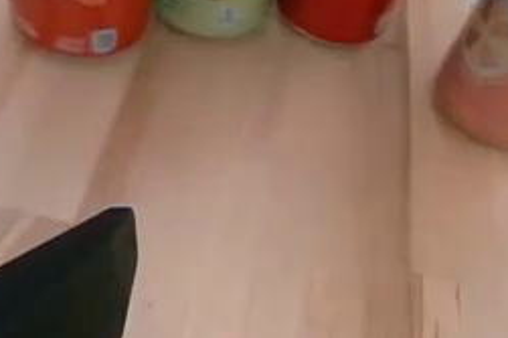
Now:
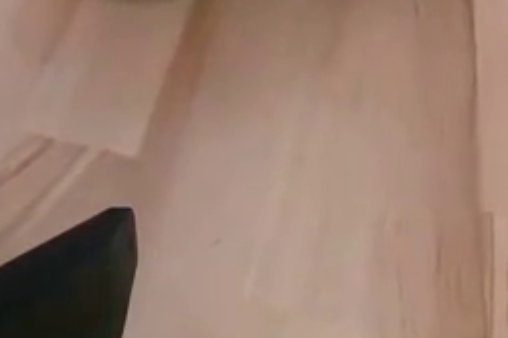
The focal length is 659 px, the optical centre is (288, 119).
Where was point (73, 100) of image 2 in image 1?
[12, 165]
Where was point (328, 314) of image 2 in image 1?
out of view
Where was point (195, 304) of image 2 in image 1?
out of view
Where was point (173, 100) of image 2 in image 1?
[112, 164]
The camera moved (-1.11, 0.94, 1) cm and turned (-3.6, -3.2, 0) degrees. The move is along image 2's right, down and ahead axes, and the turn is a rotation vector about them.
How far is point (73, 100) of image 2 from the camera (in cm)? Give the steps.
Match in image 1: (12, 165)
Lens distortion: small
With the camera's turn undone = (12, 165) rotated by (3.6, 3.2, 0) degrees = (55, 123)
Parallax in y = 123 - 100 = 23 px
Pixels from centre = 123 - 119 = 4 px
Depth = (focal length * move down - pixels from centre * move ahead) / parallax = (659 * 0.94 - 4 * 1) / 23 = (619.46 - 4) / 23 = 615.46 / 23 = 26.8 cm
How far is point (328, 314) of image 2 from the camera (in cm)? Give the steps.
Match in image 1: out of view, so can't triangulate
Depth ~ 22.9 cm
